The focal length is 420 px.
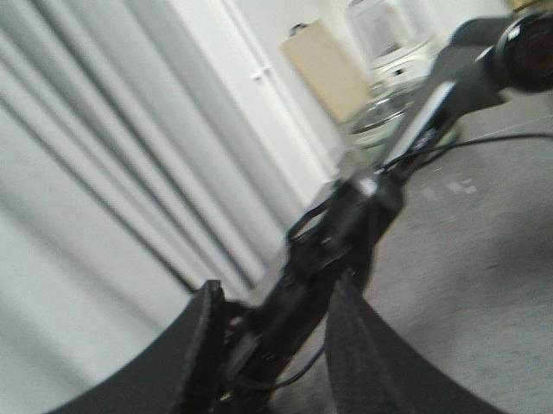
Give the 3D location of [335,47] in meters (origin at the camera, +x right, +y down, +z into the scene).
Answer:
(0.188, -0.459, 1.370)

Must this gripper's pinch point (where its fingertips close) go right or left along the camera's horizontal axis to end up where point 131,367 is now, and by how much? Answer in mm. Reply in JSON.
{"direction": "left", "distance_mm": 24}

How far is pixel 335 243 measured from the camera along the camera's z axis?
0.378 m

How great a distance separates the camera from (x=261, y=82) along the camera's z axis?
1.098 metres

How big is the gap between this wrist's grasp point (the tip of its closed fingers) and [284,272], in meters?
0.305

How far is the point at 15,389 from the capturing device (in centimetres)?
54.9

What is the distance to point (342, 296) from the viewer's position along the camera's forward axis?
0.110m

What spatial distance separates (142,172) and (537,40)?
0.665 m

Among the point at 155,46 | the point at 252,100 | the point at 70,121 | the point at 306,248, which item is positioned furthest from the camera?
the point at 252,100

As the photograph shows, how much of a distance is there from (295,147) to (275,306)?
2.535 feet

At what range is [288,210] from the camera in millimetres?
1075

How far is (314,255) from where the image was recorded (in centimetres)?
39.3

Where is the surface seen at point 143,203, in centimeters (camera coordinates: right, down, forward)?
(-24.6, 2.6, 78.2)

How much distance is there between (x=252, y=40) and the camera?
1088mm

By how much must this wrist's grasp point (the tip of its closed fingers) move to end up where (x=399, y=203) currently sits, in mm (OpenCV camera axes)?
(105, -22, 249)

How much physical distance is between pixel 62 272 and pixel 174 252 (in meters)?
0.210

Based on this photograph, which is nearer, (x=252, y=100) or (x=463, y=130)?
(x=463, y=130)

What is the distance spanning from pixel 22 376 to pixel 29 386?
0.017 metres

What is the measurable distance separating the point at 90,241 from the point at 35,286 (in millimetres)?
124

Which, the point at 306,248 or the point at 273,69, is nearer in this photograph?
the point at 306,248

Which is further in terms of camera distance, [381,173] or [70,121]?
[70,121]

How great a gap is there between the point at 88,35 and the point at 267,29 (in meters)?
0.521

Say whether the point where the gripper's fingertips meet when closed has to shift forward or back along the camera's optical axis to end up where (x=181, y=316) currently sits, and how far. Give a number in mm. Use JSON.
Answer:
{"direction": "back", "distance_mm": 25}

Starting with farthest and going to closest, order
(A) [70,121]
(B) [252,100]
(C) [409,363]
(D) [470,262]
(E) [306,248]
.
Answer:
(B) [252,100]
(A) [70,121]
(D) [470,262]
(E) [306,248]
(C) [409,363]

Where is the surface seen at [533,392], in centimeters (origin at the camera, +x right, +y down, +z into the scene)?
(24.8, 19.7, 41.5)

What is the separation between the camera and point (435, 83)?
366 mm

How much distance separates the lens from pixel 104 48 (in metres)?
0.829
